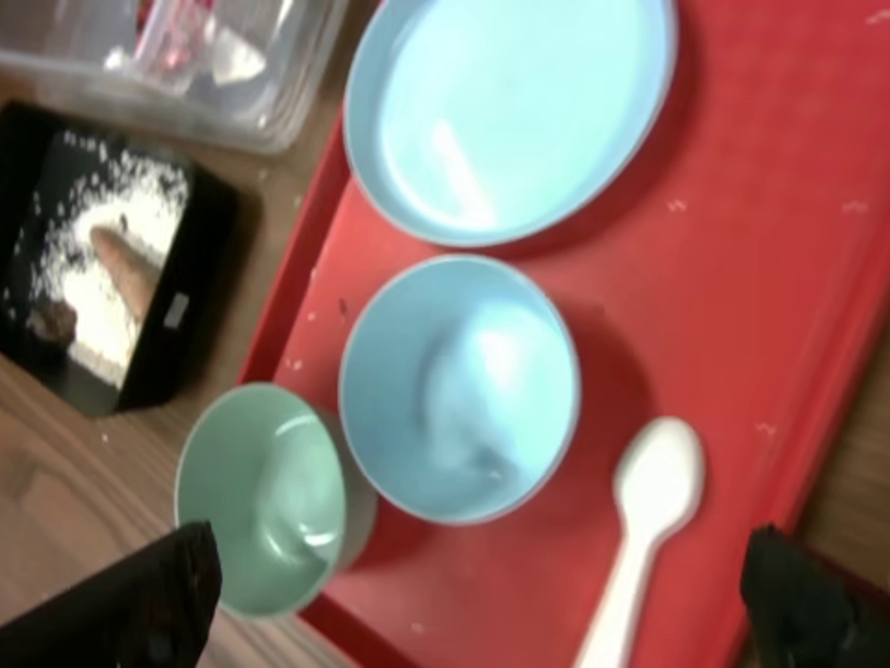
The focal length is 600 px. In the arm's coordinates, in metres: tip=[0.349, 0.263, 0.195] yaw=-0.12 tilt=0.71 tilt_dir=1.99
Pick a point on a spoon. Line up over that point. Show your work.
Spoon: pixel (646, 520)
Spot straight below the gripper: (651, 477)
Error right in the image ≈ -0.003 m
Error up in the image ≈ -0.019 m
Image right, in the arm's axes = (cos(yaw), sin(yaw)) = (cos(-0.12), sin(-0.12)) = (0.993, -0.120)
Image up, in the arm's axes = (-sin(yaw), cos(yaw)) = (0.120, 0.993)
Move = error right × image right + error up × image up = -0.003 × (0.993, -0.120) + (-0.019) × (0.120, 0.993) = (-0.005, -0.019) m
Goal = tip + move = (0.349, 0.263) + (-0.005, -0.019) = (0.344, 0.244) m
Length of the move = √((-0.005)² + (-0.019)²) = 0.01965 m
Lined up already (within 0.02 m)? 0.01965 < 0.02, so yes
